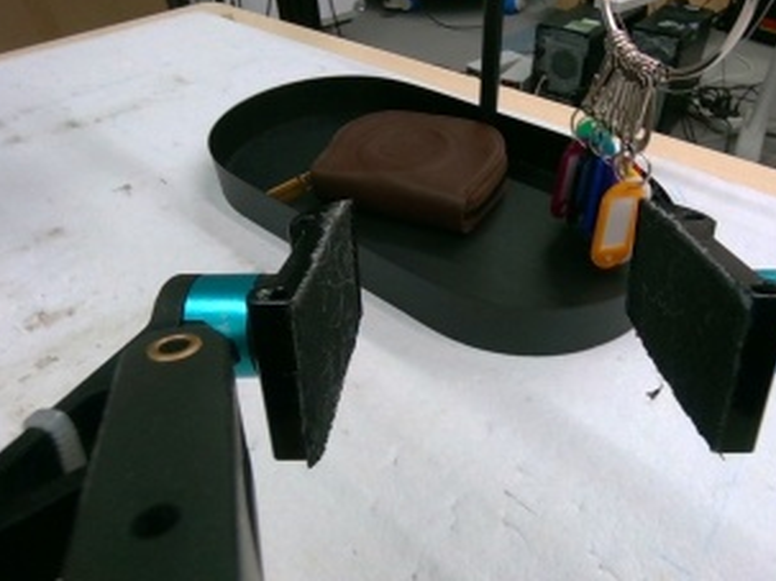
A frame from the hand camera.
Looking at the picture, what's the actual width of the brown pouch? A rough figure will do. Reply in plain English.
The span of the brown pouch from edge to edge is 109mm.
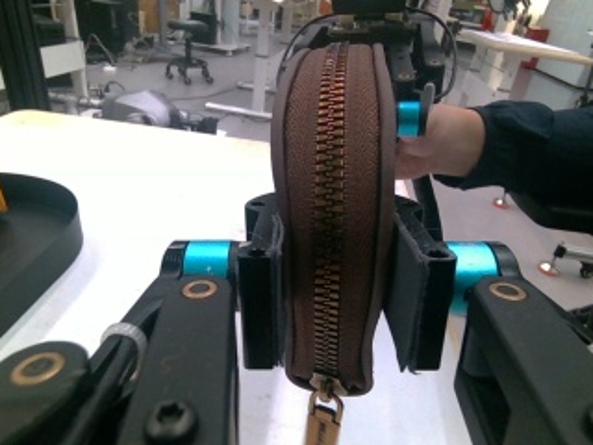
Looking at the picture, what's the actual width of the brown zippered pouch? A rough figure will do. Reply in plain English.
The span of the brown zippered pouch from edge to edge is 23mm.
